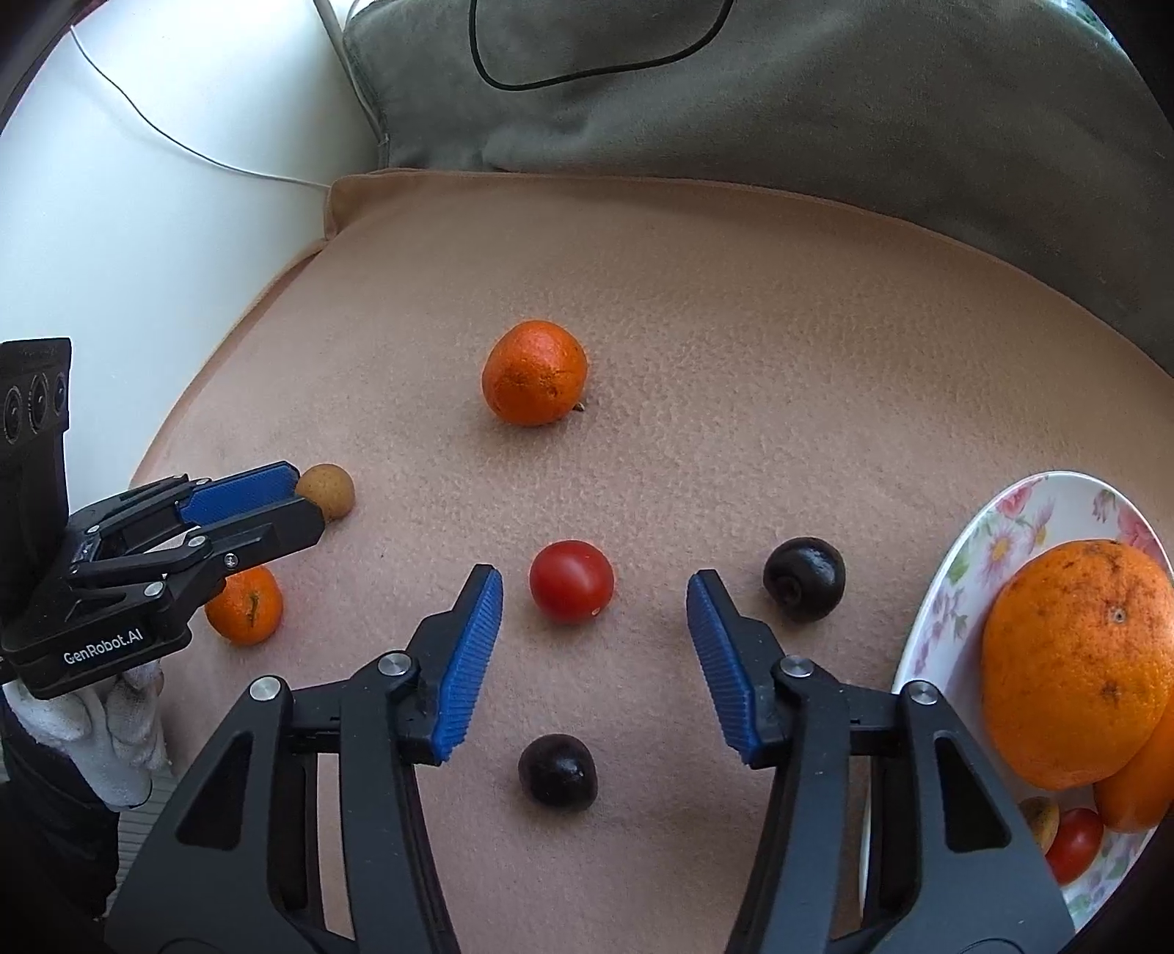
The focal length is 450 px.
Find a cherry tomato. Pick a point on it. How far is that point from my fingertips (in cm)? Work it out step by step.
Where the fingertips would meet: at (594, 588), depth ~ 12.9 cm
Cherry tomato: at (571, 581), depth ~ 12.3 cm
Forward = object depth - fingertip depth = 12.3 - 12.9 = -0.6 cm
Right of the fingertips ~ -0.6 cm
Down from the fingertips ~ -0.4 cm
Straight-line distance = sqrt(forward**2 + right**2 + down**2) = sqrt((-0.6)**2 + (-0.6)**2 + (-0.4)**2) = 0.9 cm
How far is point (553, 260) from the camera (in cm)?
23.0
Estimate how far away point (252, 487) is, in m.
0.155
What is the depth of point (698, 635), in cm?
10.4
